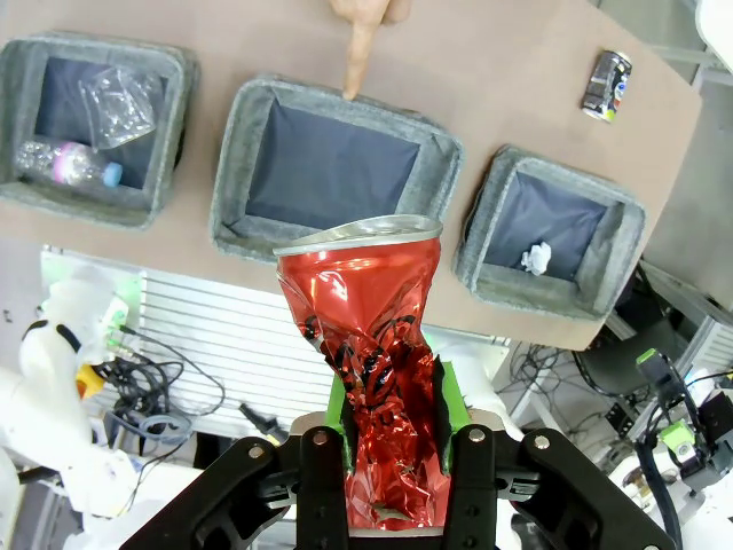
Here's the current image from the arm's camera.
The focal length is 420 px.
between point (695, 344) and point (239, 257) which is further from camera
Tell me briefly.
As for point (695, 344) and point (239, 257), the farther away is point (695, 344).

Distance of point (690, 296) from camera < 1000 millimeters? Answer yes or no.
No.

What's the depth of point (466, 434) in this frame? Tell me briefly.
From the lens, point (466, 434) is about 104 millimeters away.

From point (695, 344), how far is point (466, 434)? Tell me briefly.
Between point (695, 344) and point (466, 434), the distance is 1656 millimeters.

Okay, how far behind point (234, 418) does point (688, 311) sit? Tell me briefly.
Measured from the camera, point (688, 311) sits behind point (234, 418) by 420 millimeters.

